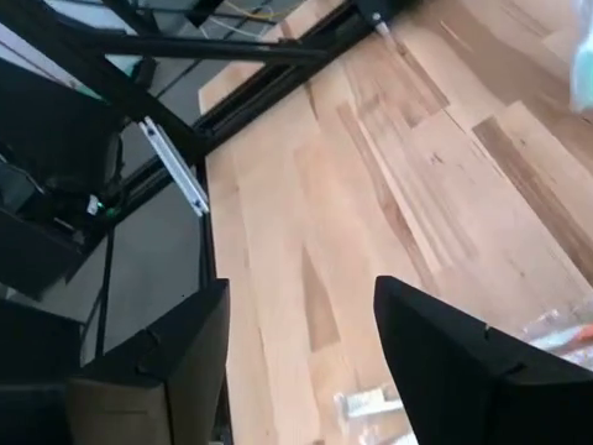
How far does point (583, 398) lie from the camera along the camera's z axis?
0.05 metres

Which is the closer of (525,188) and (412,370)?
(412,370)

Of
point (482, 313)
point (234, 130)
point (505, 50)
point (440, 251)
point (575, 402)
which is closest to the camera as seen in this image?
point (575, 402)

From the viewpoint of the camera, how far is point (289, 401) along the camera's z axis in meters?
0.35

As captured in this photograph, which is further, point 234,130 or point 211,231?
point 234,130

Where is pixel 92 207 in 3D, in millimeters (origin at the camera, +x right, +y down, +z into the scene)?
(-359, -27, 680)

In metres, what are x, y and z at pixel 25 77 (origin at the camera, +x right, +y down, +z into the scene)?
(-1.919, -1.027, 2.688)

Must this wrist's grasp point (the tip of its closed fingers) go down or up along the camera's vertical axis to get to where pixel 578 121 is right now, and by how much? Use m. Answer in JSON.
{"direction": "up", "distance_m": 0.096}

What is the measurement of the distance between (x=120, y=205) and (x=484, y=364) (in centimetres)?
69.3

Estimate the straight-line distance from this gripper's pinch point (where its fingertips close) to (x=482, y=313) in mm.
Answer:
234

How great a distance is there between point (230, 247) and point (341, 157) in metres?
0.17

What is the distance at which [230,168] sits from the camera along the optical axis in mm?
558

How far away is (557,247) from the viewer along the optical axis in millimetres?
290

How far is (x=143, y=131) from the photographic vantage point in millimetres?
544

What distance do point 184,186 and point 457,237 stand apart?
36.6 cm

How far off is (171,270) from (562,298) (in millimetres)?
436

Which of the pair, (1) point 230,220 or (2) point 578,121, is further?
(1) point 230,220

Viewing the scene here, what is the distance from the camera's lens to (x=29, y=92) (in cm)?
262.1

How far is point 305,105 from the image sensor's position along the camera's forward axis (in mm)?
523

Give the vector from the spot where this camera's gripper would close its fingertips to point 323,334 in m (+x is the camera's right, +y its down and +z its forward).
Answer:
(0.020, 0.082, 0.254)

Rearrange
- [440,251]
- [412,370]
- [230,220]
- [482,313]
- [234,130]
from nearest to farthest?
[412,370]
[482,313]
[440,251]
[230,220]
[234,130]

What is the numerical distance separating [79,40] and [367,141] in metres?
0.35

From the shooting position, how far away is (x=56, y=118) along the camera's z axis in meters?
2.67

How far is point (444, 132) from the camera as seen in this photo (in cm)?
38.5

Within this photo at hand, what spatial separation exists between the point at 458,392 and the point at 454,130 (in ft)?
1.15

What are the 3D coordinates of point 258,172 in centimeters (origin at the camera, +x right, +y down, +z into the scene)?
(-5.0, -6.5, 51.7)

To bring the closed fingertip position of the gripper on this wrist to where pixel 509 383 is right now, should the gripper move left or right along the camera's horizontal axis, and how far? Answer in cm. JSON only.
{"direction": "right", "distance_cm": 2.7}
